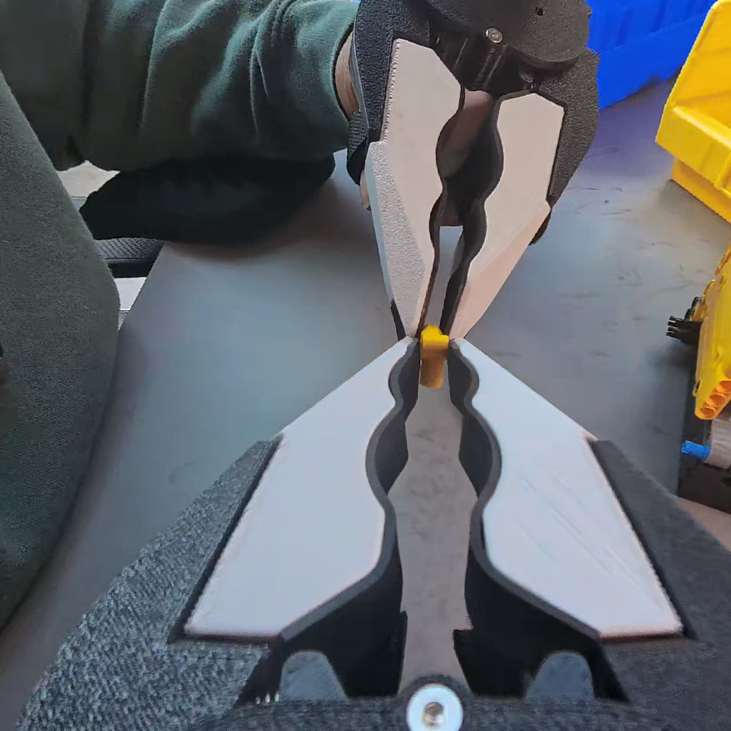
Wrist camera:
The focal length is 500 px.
Relative to the camera, the point at (x=197, y=315) sits at a depth of 286mm.
Of the point at (x=465, y=30) and the point at (x=713, y=632), the one sitting further away is the point at (x=465, y=30).
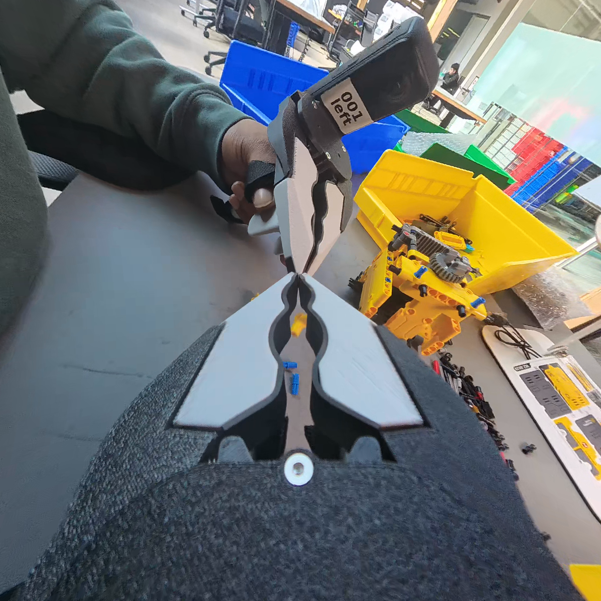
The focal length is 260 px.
Relative to the camera, the point at (x=576, y=78) sits at a depth of 3400mm.
Of the point at (x=407, y=322) and the point at (x=524, y=117), the one sitting further away is the point at (x=524, y=117).
